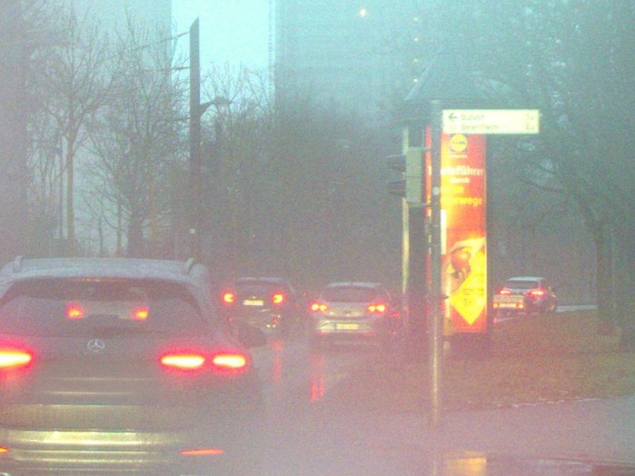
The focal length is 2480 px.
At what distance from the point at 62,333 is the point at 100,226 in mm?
596

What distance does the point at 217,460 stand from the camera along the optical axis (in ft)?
42.6

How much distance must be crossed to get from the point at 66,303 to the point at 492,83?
544 inches

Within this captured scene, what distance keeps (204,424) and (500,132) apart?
13694 millimetres

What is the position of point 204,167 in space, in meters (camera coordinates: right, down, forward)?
(-0.59, -0.37, 13.04)

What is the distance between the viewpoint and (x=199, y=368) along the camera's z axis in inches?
513

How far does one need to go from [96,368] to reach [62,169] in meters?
1.05

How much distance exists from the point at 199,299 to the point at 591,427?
542 inches

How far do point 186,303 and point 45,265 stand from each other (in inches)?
30.6

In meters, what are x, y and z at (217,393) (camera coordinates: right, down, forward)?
(-0.53, 0.81, 13.02)

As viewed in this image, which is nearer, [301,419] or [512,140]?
[301,419]

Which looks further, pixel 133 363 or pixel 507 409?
pixel 507 409

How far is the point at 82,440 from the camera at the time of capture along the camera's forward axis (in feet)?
42.7

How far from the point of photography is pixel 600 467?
26.1 meters

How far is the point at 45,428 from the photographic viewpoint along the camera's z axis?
42.6 ft

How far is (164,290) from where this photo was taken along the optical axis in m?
13.0

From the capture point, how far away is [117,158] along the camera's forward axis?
512 inches

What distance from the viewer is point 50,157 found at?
43.0 feet

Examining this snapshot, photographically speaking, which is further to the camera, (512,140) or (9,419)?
(512,140)

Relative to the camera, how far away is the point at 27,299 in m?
13.0

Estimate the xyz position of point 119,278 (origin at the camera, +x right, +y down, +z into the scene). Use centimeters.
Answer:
(-104, 21, 1312)
